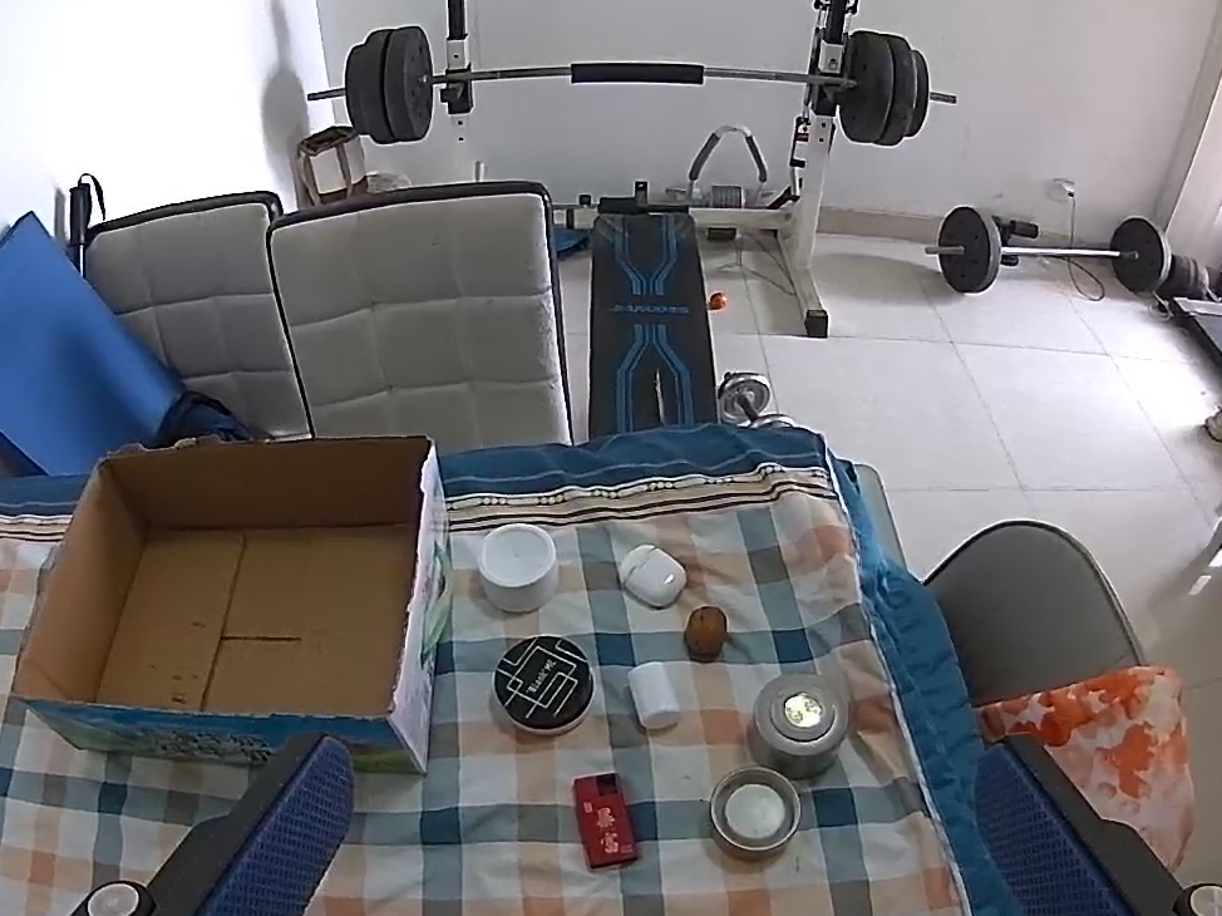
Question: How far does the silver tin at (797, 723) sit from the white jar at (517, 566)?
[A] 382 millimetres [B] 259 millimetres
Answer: [B] 259 millimetres

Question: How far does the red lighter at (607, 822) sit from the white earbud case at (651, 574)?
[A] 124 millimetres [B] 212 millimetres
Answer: [B] 212 millimetres

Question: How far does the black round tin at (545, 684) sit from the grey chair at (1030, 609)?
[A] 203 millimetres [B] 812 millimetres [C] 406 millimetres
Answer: [C] 406 millimetres

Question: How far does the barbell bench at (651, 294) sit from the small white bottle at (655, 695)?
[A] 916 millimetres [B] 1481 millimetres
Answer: [B] 1481 millimetres

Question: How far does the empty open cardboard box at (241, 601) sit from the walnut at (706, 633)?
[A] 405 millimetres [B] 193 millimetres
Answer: [A] 405 millimetres

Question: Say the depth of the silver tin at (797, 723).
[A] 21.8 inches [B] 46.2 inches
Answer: [A] 21.8 inches

